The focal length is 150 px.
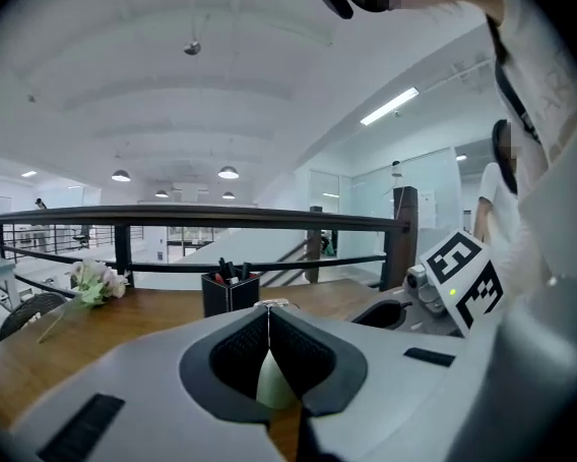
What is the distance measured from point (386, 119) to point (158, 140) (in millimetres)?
6097

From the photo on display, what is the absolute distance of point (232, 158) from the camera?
492.2 centimetres

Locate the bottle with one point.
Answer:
[275, 382]

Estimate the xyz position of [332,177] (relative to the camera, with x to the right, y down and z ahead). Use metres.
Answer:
(1.254, -1.491, 4.153)

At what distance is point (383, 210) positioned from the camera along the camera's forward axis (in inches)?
136.10

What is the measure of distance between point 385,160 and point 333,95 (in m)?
2.327

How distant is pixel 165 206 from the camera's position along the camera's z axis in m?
0.465

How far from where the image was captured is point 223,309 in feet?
0.807

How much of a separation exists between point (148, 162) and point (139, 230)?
11.458ft

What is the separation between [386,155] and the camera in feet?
10.334

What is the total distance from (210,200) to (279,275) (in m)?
5.346

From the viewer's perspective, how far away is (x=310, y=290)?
553mm

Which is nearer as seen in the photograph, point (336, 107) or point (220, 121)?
point (336, 107)

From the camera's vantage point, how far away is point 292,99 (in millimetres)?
2735

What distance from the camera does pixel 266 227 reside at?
24.35 inches

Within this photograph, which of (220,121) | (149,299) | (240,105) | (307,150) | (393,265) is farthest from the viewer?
(220,121)

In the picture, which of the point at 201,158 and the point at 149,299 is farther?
the point at 201,158

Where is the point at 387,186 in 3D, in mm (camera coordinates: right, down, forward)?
(2352, -1032, 3286)
